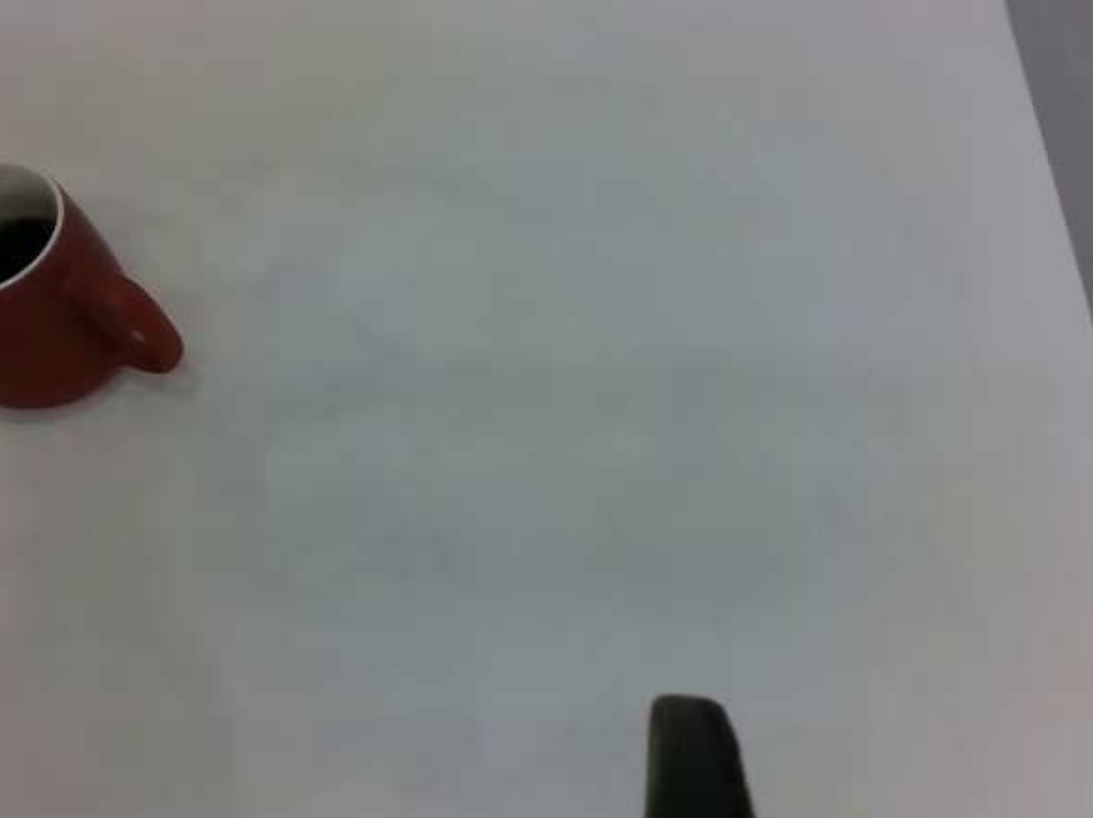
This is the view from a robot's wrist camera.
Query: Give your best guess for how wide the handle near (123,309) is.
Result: 25 mm
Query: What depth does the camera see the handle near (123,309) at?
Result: 523 mm
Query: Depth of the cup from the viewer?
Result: 525 mm
